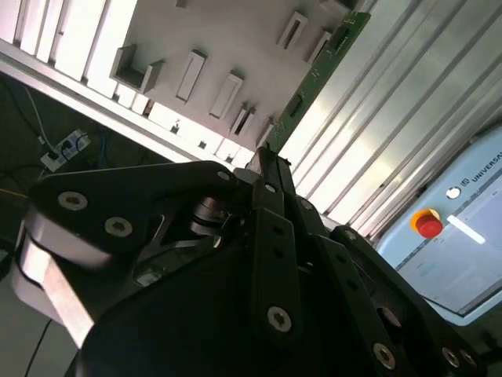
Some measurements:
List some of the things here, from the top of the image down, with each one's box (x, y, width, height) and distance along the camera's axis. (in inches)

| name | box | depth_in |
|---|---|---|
| gray slotted fixture board | [0, 0, 502, 236] | 14.0 |
| white power socket | [40, 129, 50, 43] | 51.8 |

